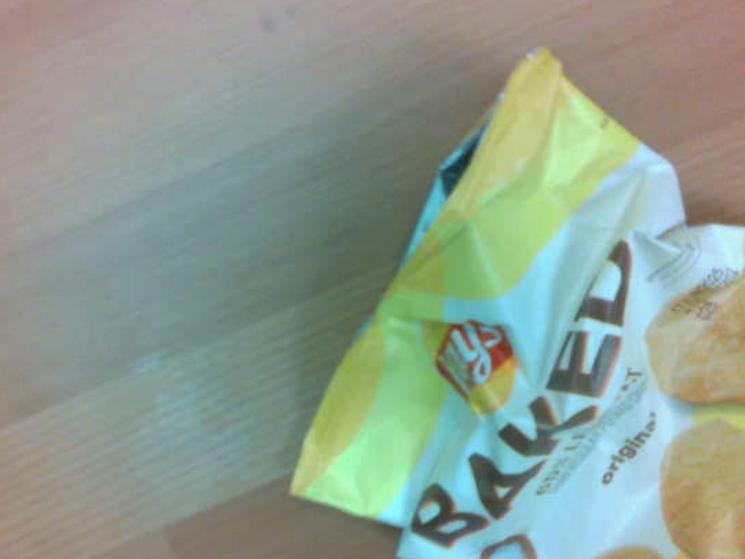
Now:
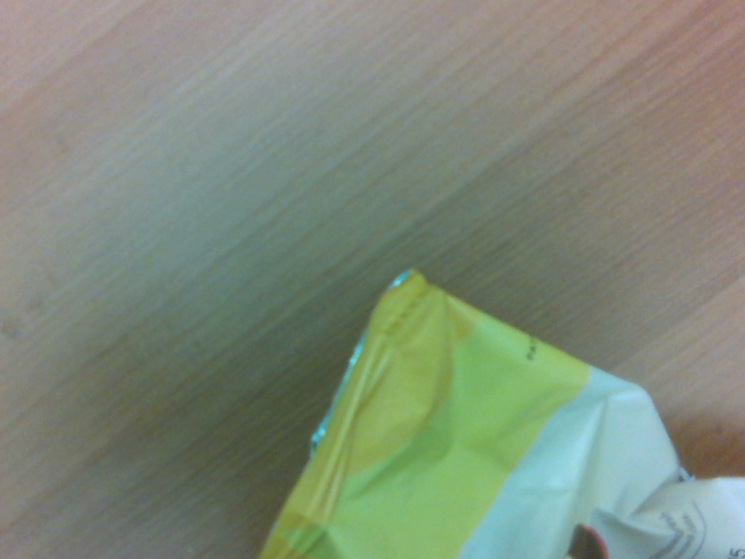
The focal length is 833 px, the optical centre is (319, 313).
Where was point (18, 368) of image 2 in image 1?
[266, 52]
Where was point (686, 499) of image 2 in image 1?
[689, 234]
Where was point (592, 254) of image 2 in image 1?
[671, 67]
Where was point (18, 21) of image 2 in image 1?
out of view
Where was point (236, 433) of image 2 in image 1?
[397, 134]
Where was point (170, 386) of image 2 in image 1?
[362, 90]
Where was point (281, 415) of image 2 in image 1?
[430, 129]
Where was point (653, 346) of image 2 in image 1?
[694, 143]
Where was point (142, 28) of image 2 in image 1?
out of view
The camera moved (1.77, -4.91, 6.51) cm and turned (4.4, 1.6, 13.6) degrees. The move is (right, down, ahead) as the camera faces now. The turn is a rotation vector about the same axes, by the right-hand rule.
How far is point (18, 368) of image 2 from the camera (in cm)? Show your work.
Same point in image 1: (266, 52)
Lens distortion: small
With the camera's turn undone = (266, 52) rotated by (-4.4, -1.6, -13.6) degrees = (193, 141)
Shift in y = 141 - 368 = -227 px
Pixels from centre = 141 - 313 = -172 px
Depth = (focal length * move down - pixels from centre * move ahead) / shift = (833 * (-4.91) - (-172) * 6.51) / (-227) = (-4090.03 - (-1119.72)) / (-227) = -2970.31 / (-227) = 13.1 cm
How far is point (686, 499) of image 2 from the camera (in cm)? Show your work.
Same point in image 1: (689, 234)
Lens distortion: small
With the camera's turn undone = (689, 234) rotated by (-4.4, -1.6, -13.6) degrees = (638, 218)
Shift in y = 218 - 499 = -281 px
Pixels from centre = 218 - 313 = -95 px
Depth = (focal length * move down - pixels from centre * move ahead) / shift = (833 * (-4.91) - (-95) * 6.51) / (-281) = (-4090.03 - (-618.45)) / (-281) = -3471.58 / (-281) = 12.4 cm
